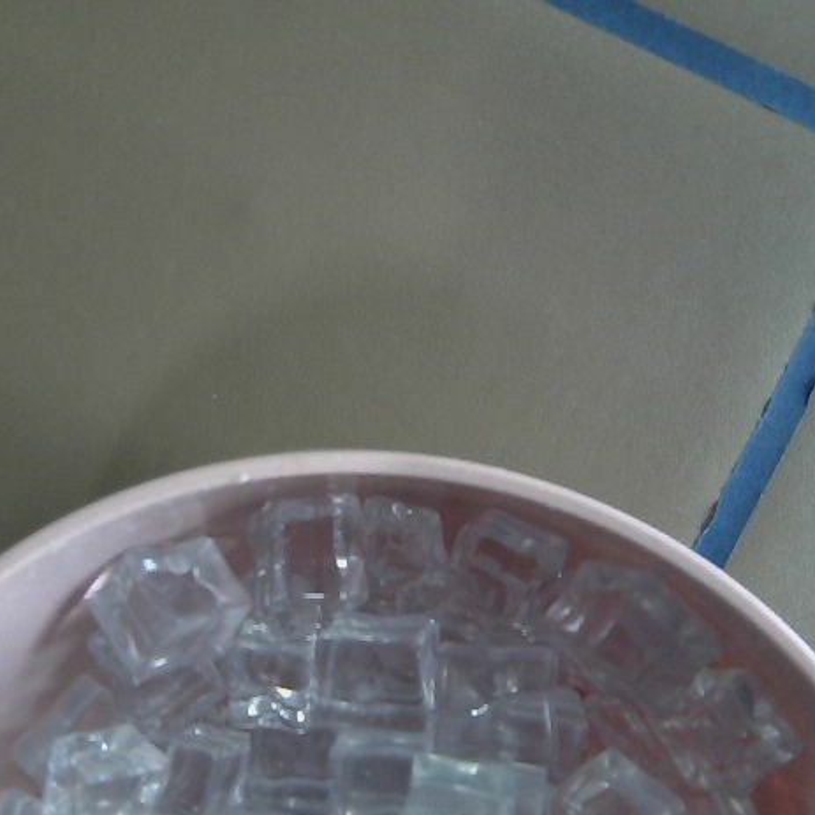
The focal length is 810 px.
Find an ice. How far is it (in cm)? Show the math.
Location: (169, 606)
Edges: (107, 638), (229, 571)
Span in pixels = √((229 - 107)² + (638 - 571)²) = 139 px
True span ≈ 2.9 cm
Distance = focal length · true span / span in pixels = 810 · 2.9 / 139 = 16.9 cm
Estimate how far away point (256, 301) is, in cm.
22.8
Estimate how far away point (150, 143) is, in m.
0.23
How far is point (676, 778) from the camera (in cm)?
16.7
